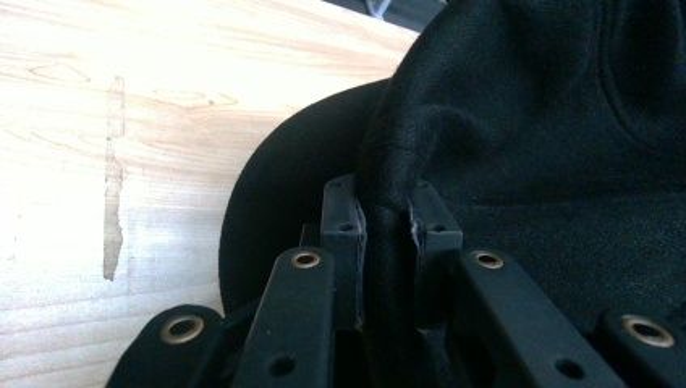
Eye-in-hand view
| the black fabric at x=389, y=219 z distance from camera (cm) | 9 |
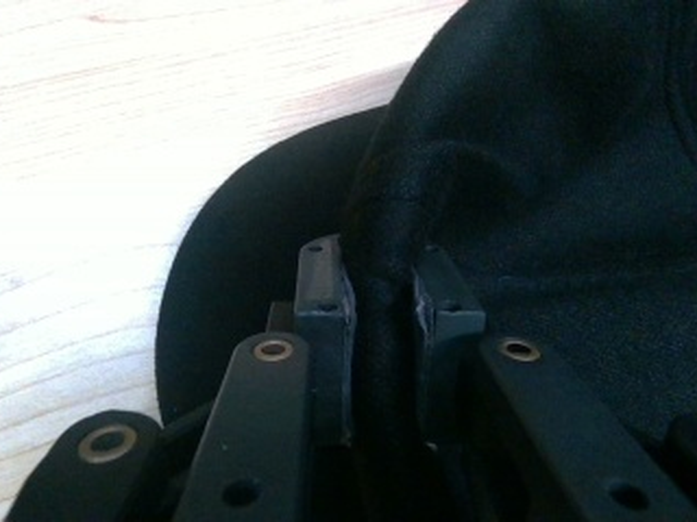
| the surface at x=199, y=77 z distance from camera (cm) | 17 |
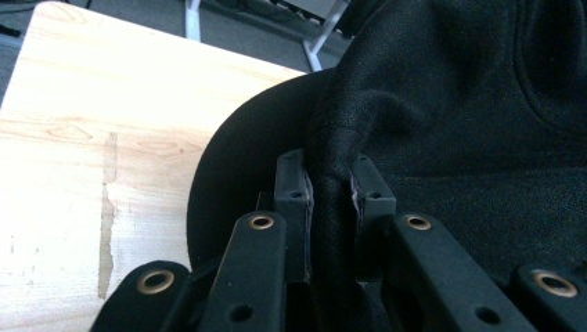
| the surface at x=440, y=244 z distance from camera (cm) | 7 |
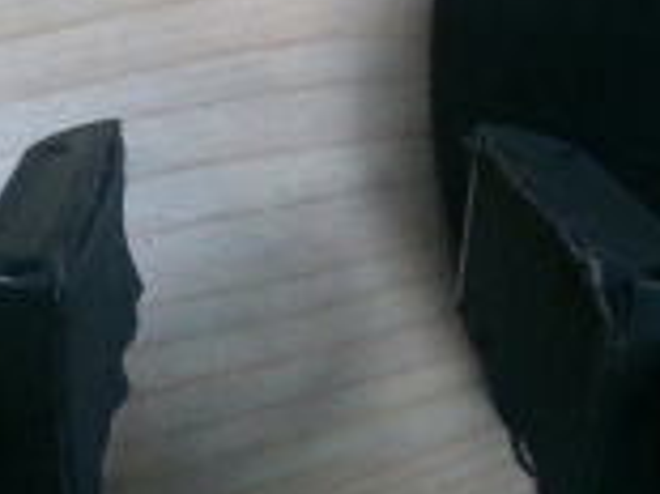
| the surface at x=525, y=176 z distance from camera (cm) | 9 |
